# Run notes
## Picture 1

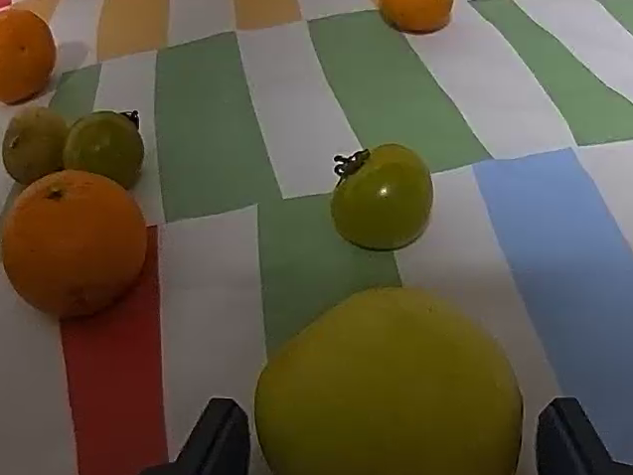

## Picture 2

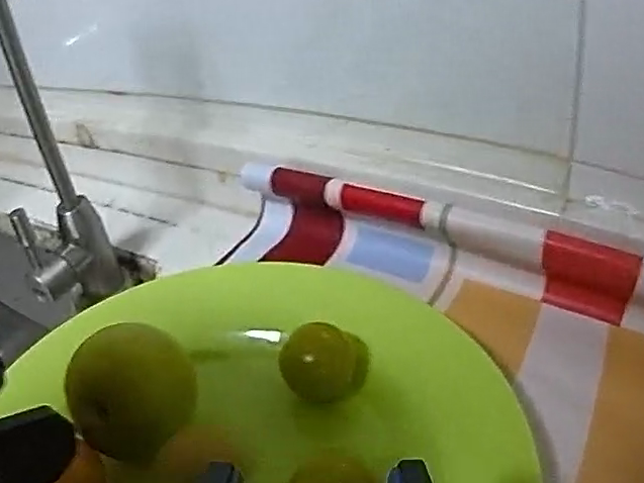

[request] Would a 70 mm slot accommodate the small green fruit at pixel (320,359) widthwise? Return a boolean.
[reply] True
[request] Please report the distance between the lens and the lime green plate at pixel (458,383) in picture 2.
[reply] 221 mm.
